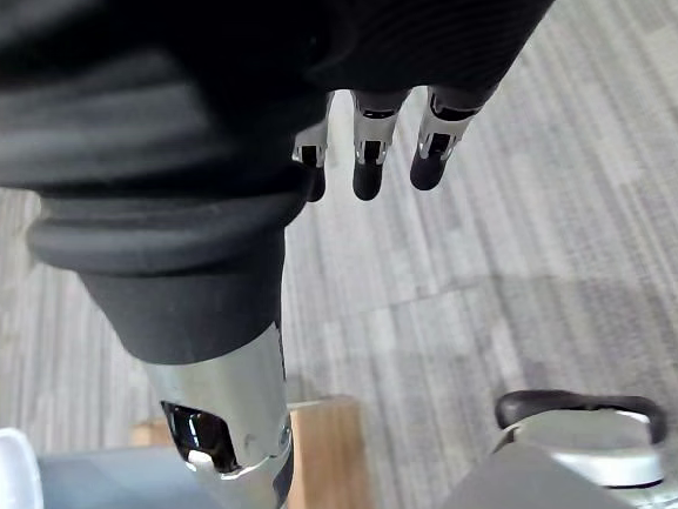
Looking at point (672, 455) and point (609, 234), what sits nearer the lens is point (672, 455).
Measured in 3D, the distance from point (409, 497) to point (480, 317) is 30.9 centimeters.
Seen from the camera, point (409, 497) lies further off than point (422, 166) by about 39.1 centimeters.
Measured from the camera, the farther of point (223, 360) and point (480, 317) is point (480, 317).
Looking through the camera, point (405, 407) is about 60.0 centimeters away.
